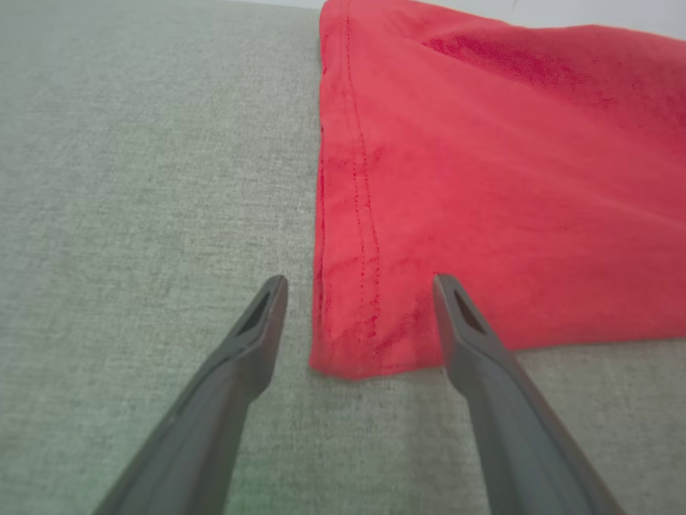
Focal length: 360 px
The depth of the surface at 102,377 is 101 mm.
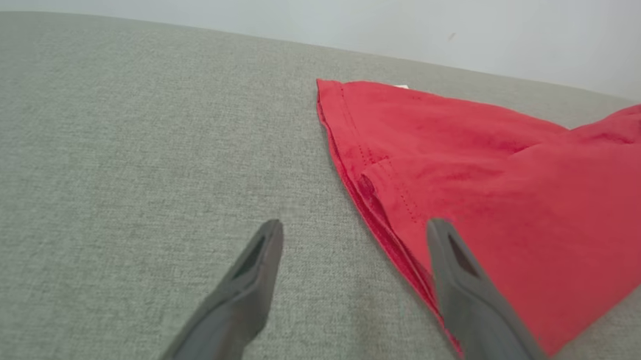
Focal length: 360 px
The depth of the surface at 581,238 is 174 mm.
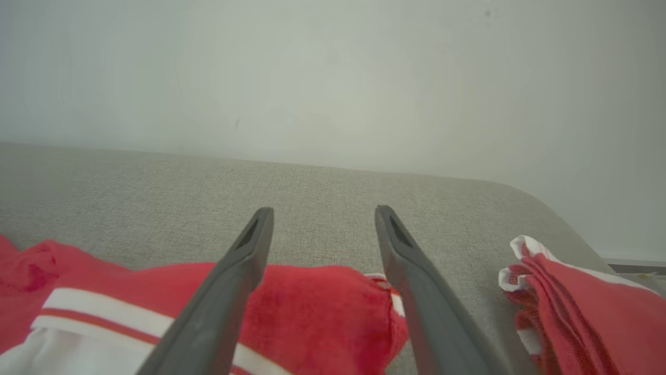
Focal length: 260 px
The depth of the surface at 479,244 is 250 mm.
